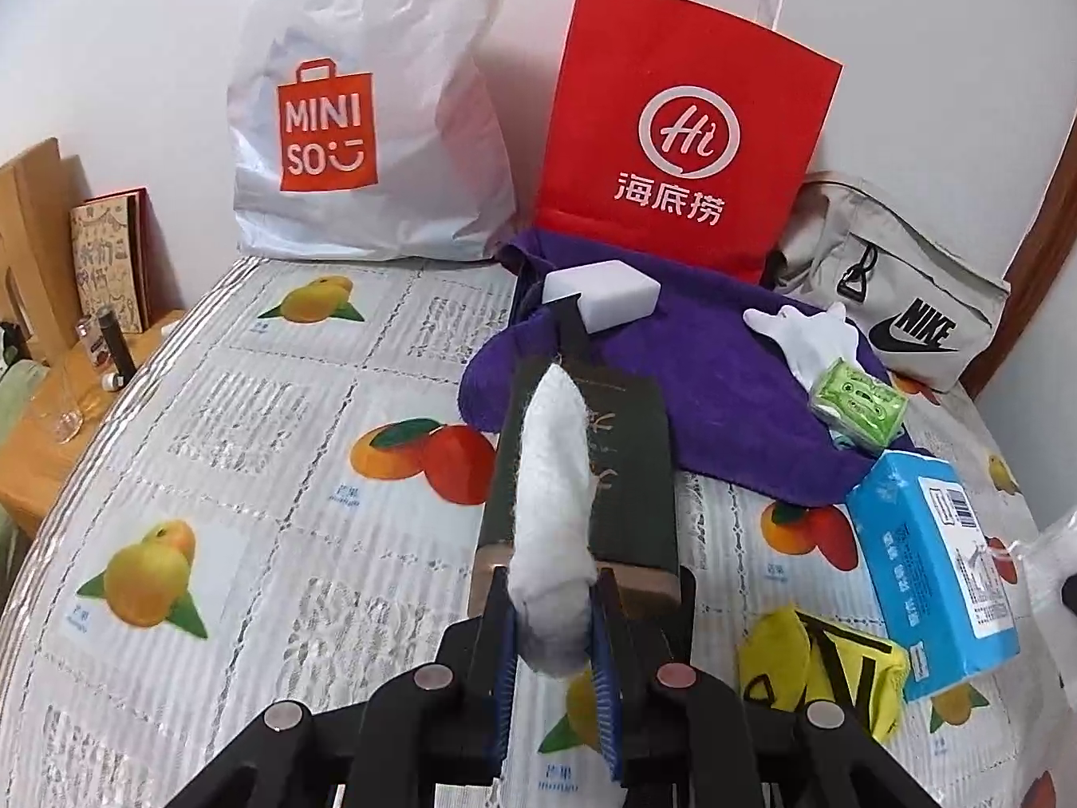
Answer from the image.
### Distance of the blue-and-white box @ (928, 553) relative to the purple cloth @ (742, 377) (mm)? Return JSON.
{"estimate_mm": 203}

### What is the depth value of the blue-and-white box @ (928, 553) (mm)? Return JSON.
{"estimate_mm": 222}

### Not the length, the width: how wide is the white cloth @ (551, 564) (mm)? Return JSON.
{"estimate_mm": 19}

### Range to the red paper bag @ (688, 114) (mm)? Return JSON.
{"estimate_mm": 316}

### What is the depth value of the purple cloth @ (742, 377) (mm)? Return JSON.
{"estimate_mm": 370}

